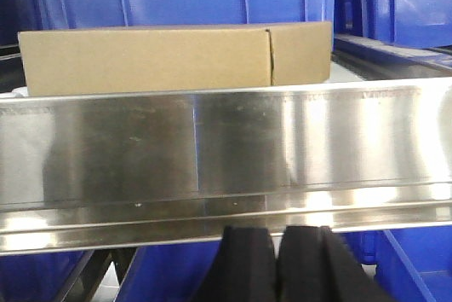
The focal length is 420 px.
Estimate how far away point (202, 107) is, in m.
0.238
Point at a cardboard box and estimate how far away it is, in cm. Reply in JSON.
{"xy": [174, 59], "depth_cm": 29.4}
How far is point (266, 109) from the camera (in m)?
0.243
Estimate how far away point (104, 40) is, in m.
0.309
